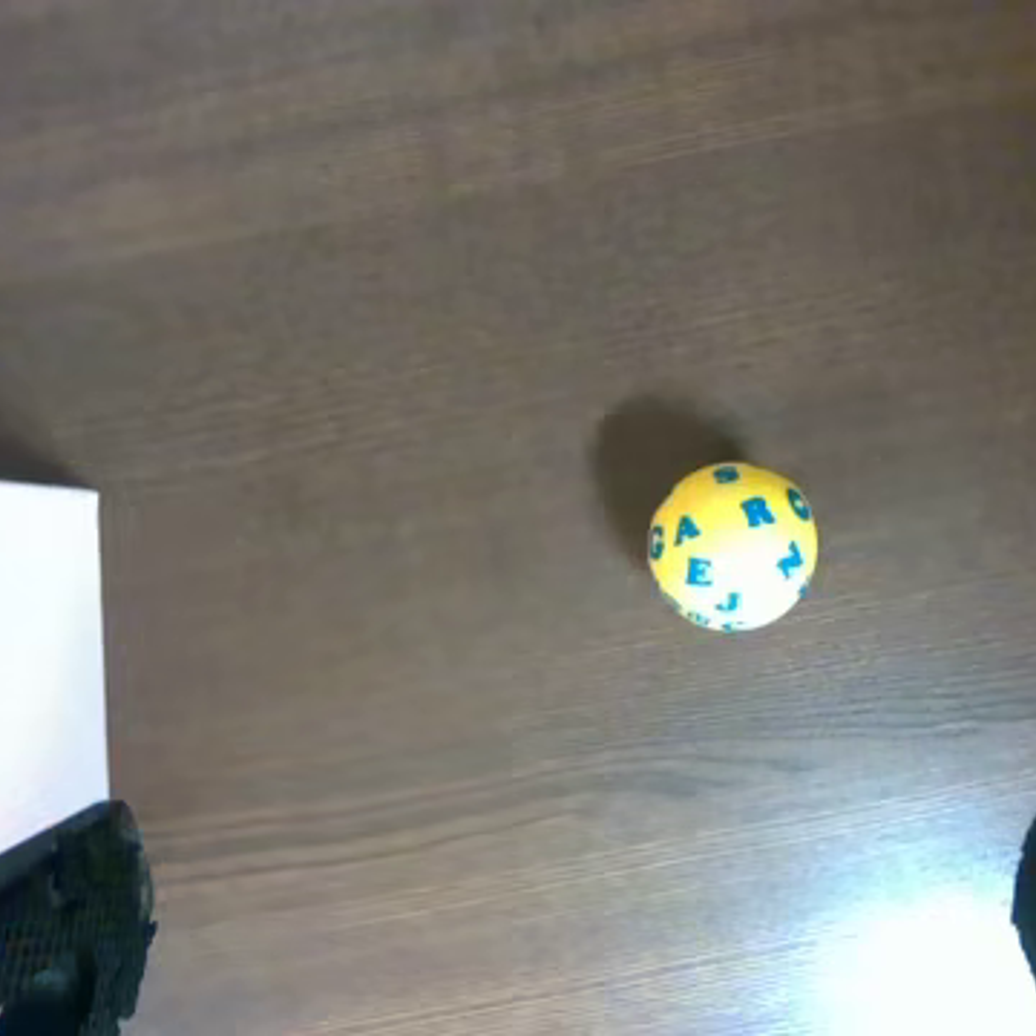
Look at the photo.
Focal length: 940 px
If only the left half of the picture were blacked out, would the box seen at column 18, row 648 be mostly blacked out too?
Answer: yes
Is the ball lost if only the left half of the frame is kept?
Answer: yes
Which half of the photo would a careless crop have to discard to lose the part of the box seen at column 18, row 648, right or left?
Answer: left
